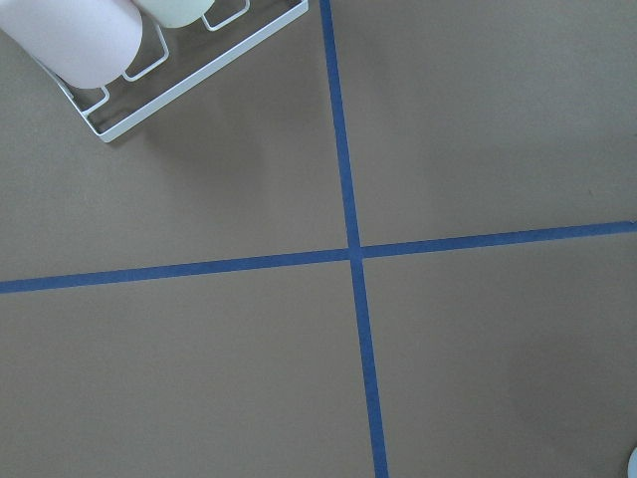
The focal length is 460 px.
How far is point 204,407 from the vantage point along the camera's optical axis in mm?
357

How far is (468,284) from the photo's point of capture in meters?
0.377

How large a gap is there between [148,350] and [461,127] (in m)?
0.323

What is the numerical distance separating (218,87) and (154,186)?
107mm

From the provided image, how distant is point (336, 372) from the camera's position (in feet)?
1.189

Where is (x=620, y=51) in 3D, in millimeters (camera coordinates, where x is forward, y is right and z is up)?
(425, 278, 176)

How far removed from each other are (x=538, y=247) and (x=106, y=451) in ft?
1.241

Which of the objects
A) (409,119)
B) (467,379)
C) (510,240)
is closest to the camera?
(467,379)

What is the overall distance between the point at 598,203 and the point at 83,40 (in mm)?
414

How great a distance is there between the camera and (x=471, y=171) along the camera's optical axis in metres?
0.399

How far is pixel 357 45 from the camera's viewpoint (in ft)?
1.401

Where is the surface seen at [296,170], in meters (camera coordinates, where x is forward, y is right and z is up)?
(0.400, -0.020, 0.061)

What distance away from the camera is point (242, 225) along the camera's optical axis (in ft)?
1.277

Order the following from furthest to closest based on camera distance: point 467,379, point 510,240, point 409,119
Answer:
point 409,119 > point 510,240 > point 467,379

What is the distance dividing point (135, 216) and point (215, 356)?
13.6 centimetres

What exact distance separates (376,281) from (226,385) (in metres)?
0.145

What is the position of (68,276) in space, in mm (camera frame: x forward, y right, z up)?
(381, -206, -29)

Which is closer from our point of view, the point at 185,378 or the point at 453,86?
the point at 185,378

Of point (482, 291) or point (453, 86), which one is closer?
point (482, 291)

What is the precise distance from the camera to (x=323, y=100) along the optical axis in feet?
1.360

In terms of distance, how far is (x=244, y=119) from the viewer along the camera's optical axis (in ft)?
1.348

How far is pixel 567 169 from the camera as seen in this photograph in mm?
399

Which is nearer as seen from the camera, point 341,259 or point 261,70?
point 341,259
